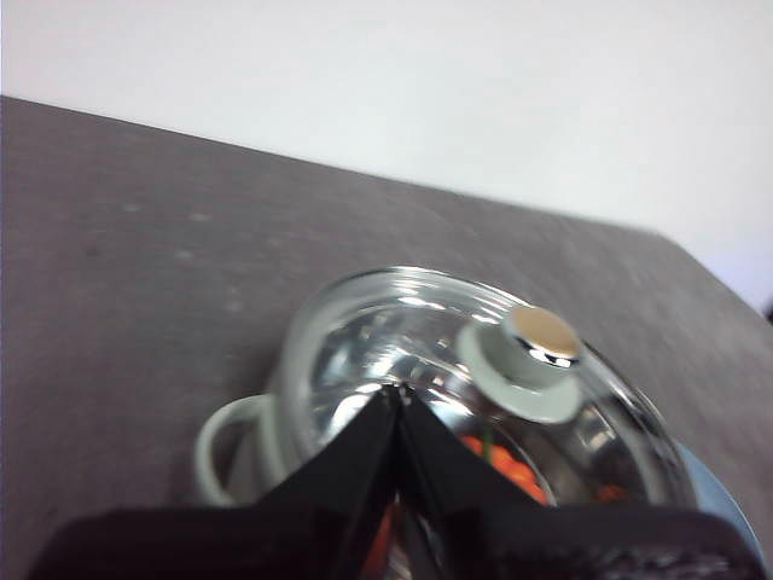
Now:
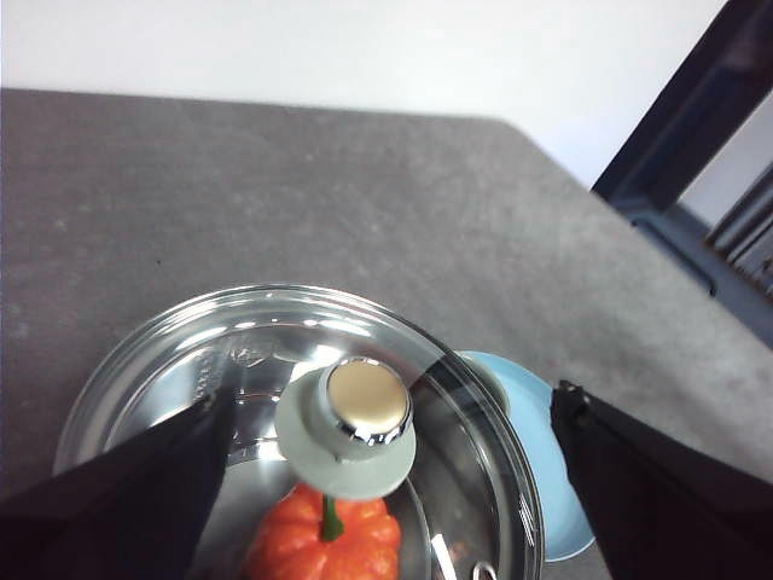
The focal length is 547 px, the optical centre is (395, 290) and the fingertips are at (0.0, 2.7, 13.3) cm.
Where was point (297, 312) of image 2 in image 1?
[466, 305]
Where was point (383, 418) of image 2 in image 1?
[556, 349]
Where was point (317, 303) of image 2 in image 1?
[482, 301]
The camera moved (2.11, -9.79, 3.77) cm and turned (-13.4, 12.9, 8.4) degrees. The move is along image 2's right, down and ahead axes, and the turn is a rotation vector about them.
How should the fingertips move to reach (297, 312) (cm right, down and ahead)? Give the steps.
In image 1: (466, 305)
Lens distortion: small
Corrected for the turn = (466, 305) rotated by (13.4, -12.9, -8.4) degrees = (334, 174)
Disparity in y = 174 − 312 = -138 px
Pixels from centre = 174 − 290 = -116 px
Depth = (focal length × move down − pixels from centre × move ahead) / disparity = (547 × (-9.79) − (-116) × 3.77) / (-138) = (-5355.13 − (-437.32)) / (-138) = -4917.81 / (-138) = 35.6 cm
Right of the camera = (x − centre x) × depth / focal length = (297 − 395) × 35.6 / 547 = -6.4 cm
Down from the camera = (y − centre y) × depth / focal length = (312 − 290) × 35.6 / 547 = 1.4 cm
From the fingertips = (right, down, depth) − fingertips = (-6.4, 1.4, 35.6) − (0.0, 2.7, 13.3) = (-6.4, -1.3, 22.3) cm
Between the fingers? no
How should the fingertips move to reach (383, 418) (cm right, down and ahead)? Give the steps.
In image 1: (556, 349)
Lens distortion: small
Corrected for the turn = (556, 349) rotated by (13.4, -12.9, -8.4) degrees = (426, 206)
Disparity in y = 206 − 418 = -212 px
Pixels from centre = 206 − 290 = -84 px
Depth = (focal length × move down − pixels from centre × move ahead) / disparity = (547 × (-9.79) − (-84) × 3.77) / (-212) = (-5355.13 − (-316.68)) / (-212) = -5038.45 / (-212) = 23.8 cm
Right of the camera = (x − centre x) × depth / focal length = (383 − 395) × 23.8 / 547 = -0.5 cm
Down from the camera = (y − centre y) × depth / focal length = (418 − 290) × 23.8 / 547 = 5.6 cm
From the fingertips = (right, down, depth) − fingertips = (-0.5, 5.6, 23.8) − (0.0, 2.7, 13.3) = (-0.5, 2.9, 10.5) cm
Between the fingers? no
